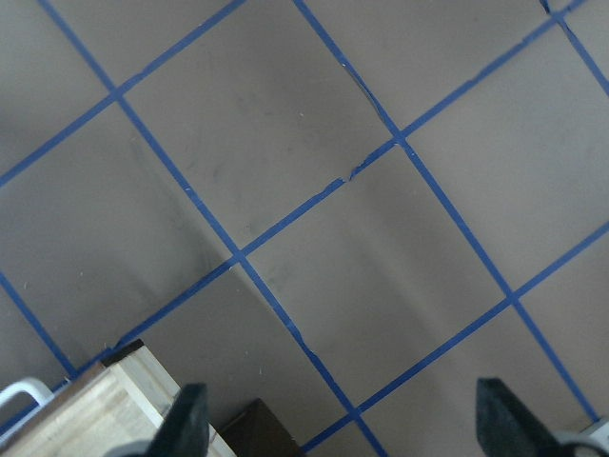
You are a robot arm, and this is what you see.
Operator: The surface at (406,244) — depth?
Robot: 0.533 metres or so.
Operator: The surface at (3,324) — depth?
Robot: 0.524 metres or so.
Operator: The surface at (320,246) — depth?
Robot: 0.530 metres or so.
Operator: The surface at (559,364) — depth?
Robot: 0.543 metres or so.
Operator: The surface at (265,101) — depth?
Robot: 0.523 metres or so.
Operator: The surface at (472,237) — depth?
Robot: 0.535 metres or so.
